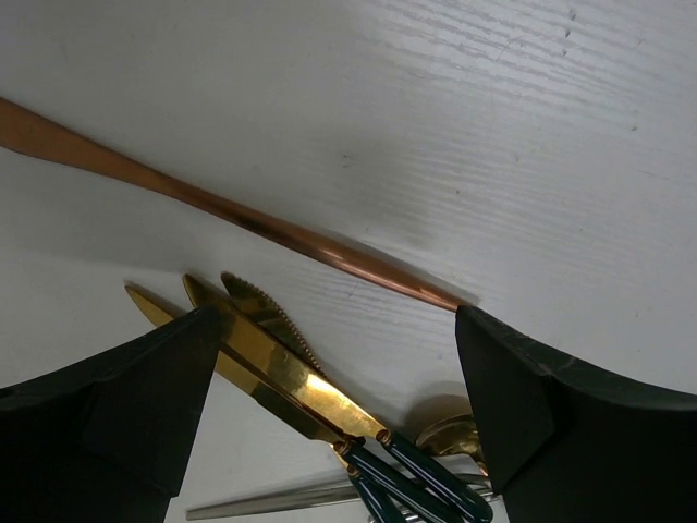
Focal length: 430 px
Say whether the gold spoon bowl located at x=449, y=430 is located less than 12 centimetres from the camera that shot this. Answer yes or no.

No.

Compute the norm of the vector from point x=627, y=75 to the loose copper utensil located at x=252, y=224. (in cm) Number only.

13.8

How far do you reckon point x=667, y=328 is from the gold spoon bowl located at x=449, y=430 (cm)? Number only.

11.4

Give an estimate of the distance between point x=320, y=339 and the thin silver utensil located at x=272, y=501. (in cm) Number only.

11.2

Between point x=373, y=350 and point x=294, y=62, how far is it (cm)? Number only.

11.7

